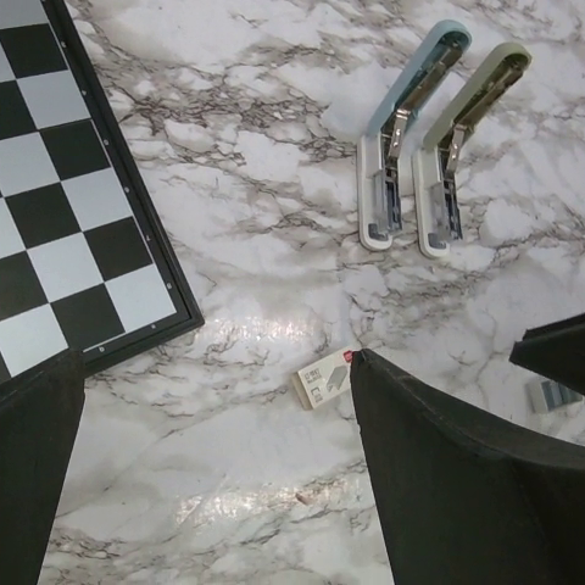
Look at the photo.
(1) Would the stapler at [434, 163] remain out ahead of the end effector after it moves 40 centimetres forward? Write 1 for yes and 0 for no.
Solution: 0
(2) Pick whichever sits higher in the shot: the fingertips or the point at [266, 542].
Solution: the fingertips
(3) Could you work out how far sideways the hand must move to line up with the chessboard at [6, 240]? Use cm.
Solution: left: 13.4 centimetres
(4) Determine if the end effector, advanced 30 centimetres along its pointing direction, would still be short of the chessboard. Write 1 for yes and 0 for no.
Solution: 0
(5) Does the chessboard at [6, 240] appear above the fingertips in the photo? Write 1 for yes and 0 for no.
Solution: 1
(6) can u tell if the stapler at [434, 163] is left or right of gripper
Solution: right
